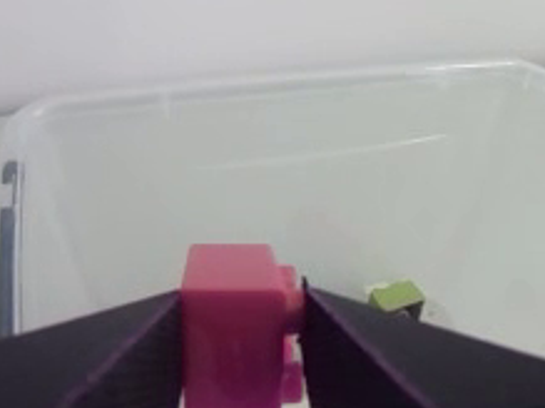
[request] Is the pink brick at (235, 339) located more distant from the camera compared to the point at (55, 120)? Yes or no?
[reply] no
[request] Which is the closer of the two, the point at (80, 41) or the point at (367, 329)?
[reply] the point at (367, 329)
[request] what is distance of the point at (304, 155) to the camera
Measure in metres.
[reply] 0.276 m
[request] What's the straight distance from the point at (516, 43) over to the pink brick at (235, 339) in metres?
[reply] 0.677 m
